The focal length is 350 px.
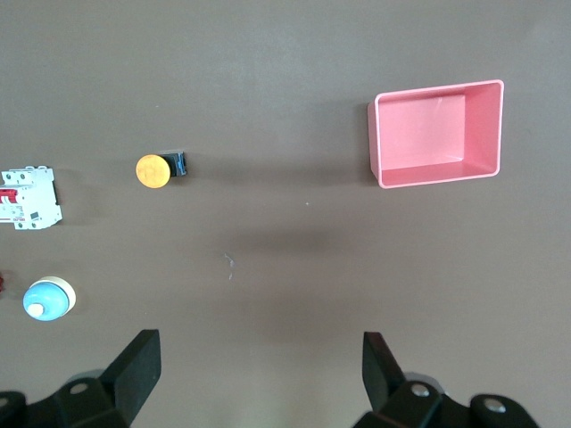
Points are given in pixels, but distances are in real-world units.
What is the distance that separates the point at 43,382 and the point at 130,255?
286 mm

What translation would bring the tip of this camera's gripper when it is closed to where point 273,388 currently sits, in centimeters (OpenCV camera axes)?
(-1.3, 22.9, 40.9)

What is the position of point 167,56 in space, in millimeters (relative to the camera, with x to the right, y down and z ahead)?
(-151, -199, 430)

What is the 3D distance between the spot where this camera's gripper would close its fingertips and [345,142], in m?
0.350

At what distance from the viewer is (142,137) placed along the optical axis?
458 millimetres

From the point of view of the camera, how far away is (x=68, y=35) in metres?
0.422

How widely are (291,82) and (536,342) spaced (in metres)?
0.560

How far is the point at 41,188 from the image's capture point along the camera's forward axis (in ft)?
1.471

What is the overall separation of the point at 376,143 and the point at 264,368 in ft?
1.300

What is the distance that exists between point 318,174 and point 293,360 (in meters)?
0.305

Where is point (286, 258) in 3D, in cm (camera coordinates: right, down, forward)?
(-0.1, 6.3, 50.9)

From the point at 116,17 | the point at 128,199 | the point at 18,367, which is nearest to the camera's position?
the point at 116,17

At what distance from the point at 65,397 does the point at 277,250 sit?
40.7cm

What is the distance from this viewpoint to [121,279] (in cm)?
51.5

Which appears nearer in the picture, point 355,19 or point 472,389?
point 355,19

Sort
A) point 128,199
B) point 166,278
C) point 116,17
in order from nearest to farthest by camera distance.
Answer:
point 116,17, point 128,199, point 166,278

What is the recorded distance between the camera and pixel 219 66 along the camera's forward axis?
0.435 m

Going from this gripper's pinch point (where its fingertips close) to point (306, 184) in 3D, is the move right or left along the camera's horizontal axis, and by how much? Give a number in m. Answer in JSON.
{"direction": "right", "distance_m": 0.037}

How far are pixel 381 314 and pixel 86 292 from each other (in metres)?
0.453

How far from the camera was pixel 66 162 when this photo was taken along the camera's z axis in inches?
18.32

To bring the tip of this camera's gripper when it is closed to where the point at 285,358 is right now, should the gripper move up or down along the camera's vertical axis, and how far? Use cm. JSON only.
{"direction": "down", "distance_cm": 17.3}

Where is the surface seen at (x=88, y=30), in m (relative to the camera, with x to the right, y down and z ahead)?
(-0.245, -0.228, 0.421)

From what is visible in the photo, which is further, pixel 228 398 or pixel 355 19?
pixel 228 398

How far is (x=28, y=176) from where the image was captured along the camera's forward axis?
43.0cm

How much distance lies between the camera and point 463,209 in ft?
1.610

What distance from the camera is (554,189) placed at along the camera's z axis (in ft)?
1.588

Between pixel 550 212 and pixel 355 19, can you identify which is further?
pixel 550 212
